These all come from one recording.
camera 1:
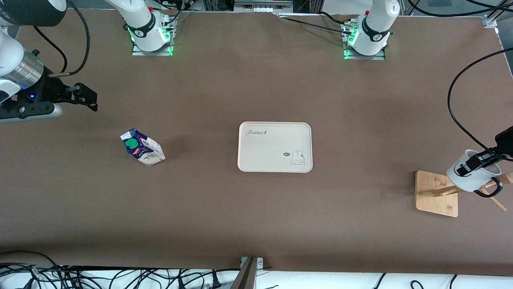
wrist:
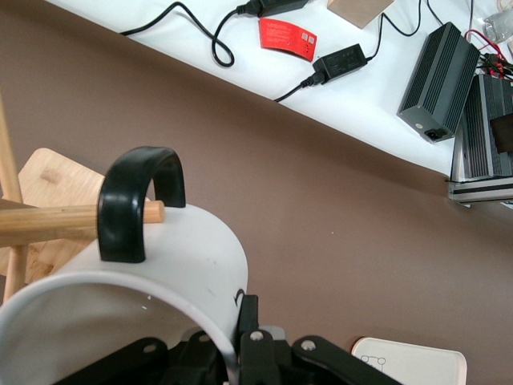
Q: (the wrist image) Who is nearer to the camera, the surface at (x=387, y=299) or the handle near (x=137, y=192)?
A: the handle near (x=137, y=192)
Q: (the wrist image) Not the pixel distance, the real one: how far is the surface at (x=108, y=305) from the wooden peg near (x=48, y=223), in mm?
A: 48 mm
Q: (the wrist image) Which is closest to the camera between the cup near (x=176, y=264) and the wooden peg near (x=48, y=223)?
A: the cup
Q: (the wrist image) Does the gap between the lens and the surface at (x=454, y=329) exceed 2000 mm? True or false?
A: false
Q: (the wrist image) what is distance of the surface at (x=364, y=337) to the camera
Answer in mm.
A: 579 mm
